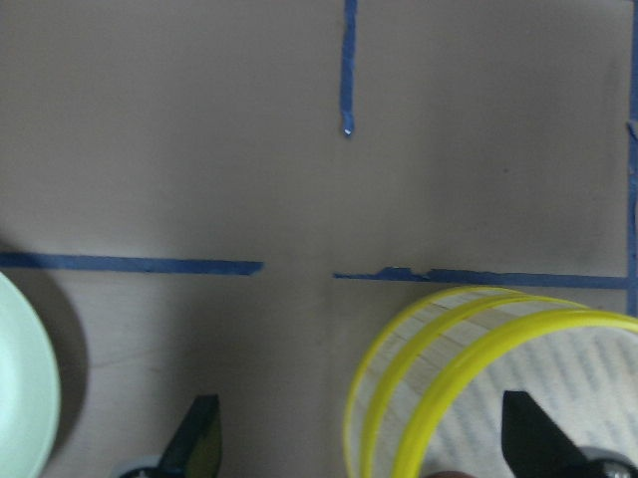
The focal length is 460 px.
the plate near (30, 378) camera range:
0.322 m
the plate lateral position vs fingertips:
left by 0.217 m
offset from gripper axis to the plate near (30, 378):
left by 0.217 m, then down by 0.057 m
